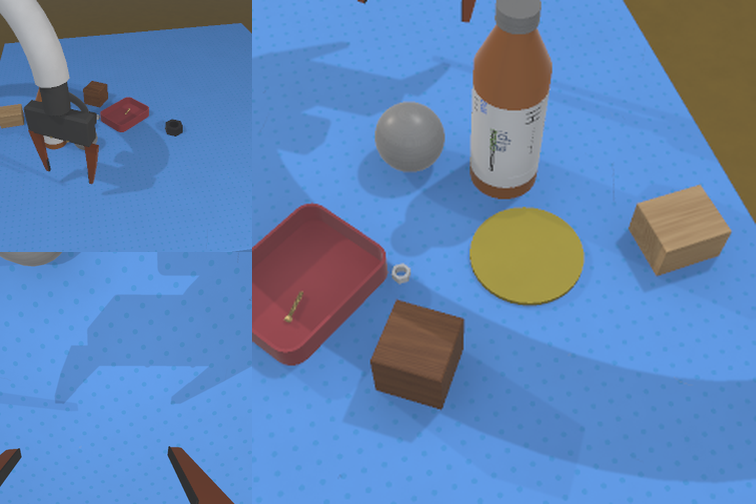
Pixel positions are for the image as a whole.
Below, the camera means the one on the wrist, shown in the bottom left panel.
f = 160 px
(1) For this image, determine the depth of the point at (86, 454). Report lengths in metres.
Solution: 0.142 metres from the camera.
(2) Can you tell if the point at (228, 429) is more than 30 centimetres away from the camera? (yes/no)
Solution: No
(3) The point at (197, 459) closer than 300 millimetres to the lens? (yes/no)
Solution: Yes
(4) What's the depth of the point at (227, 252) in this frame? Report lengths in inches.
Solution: Looks like 4.4 inches.
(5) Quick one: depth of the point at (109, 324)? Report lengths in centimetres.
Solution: Roughly 11.7 centimetres.
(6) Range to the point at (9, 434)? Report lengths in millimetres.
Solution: Maybe 131 millimetres.
